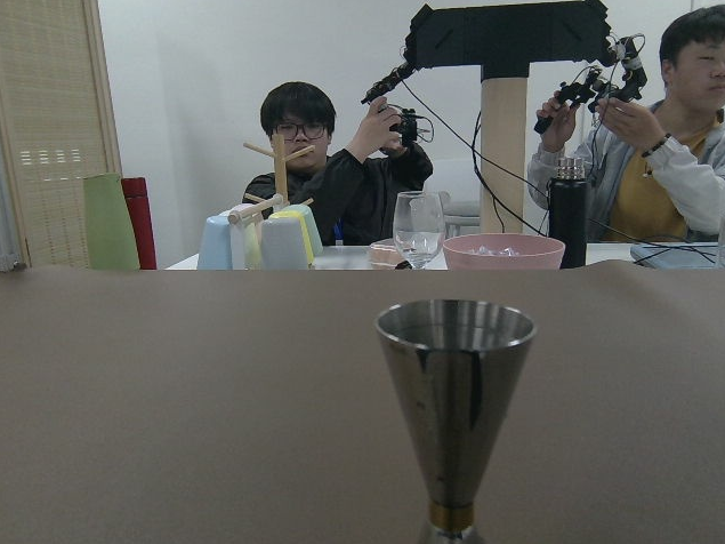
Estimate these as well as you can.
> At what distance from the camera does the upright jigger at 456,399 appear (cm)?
14.5 centimeters
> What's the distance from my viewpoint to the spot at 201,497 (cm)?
26.4 centimeters
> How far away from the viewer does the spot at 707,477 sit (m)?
0.265 meters
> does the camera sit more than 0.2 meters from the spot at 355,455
yes
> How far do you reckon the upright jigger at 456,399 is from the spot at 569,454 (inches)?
7.1 inches
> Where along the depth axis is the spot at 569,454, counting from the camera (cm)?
29.0 centimeters
